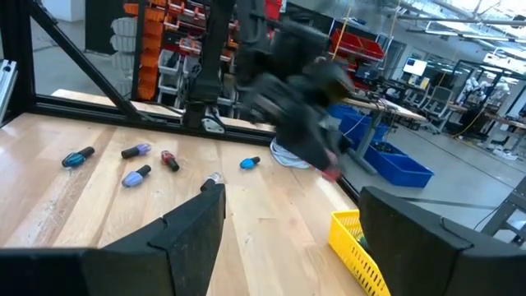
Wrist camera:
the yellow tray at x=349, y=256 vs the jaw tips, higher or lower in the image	lower
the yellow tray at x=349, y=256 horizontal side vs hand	right
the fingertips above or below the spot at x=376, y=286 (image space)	above
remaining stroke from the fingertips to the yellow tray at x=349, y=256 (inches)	9.0
